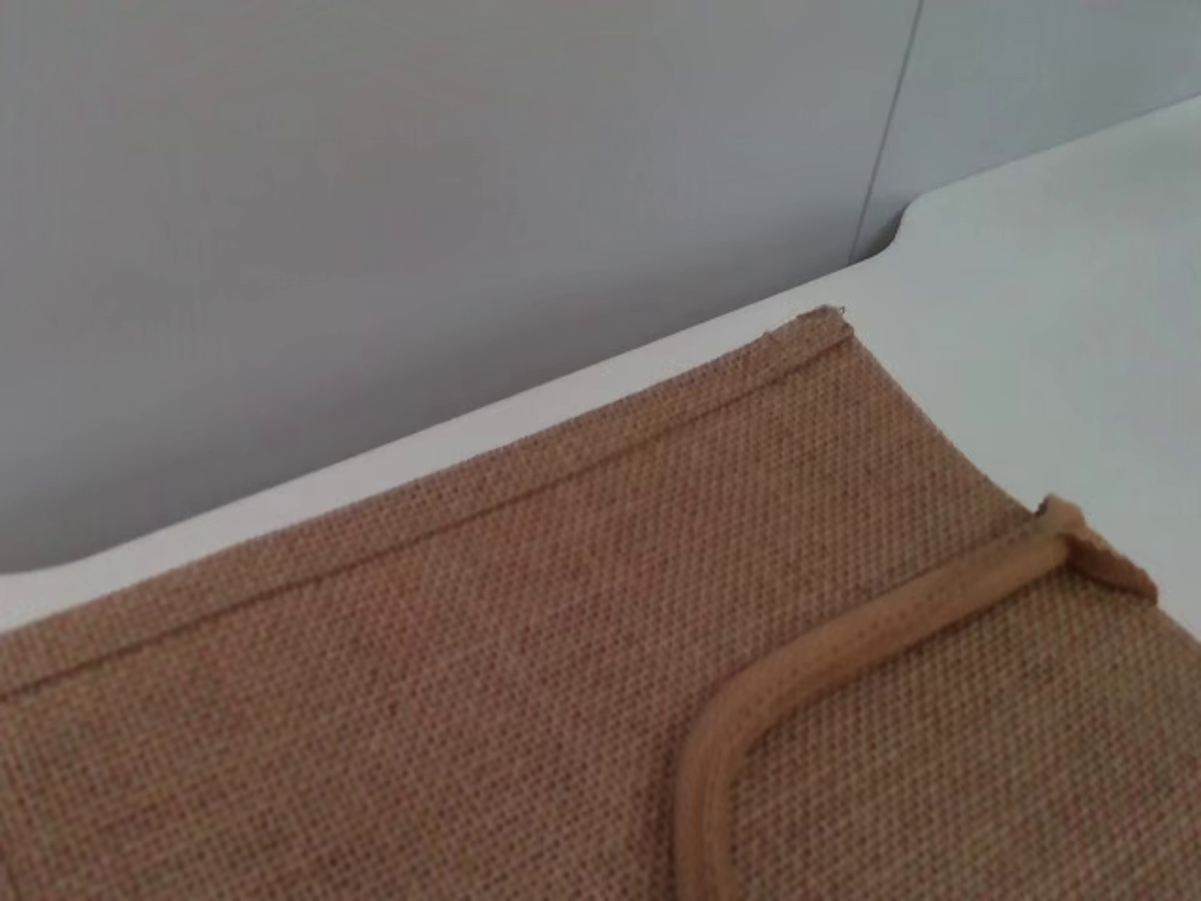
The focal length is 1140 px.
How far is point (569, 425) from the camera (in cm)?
28.3
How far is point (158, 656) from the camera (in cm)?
23.4
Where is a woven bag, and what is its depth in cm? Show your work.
Location: (413, 657)
Opposite edges: (85, 604), (1153, 604)
Span in the image = 1153 - 85 = 1068 px
Actual span ≈ 24.2 cm
Depth = focal length * actual span / span in the image = 1140 * 24.2 / 1068 = 25.8 cm
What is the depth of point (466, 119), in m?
0.31
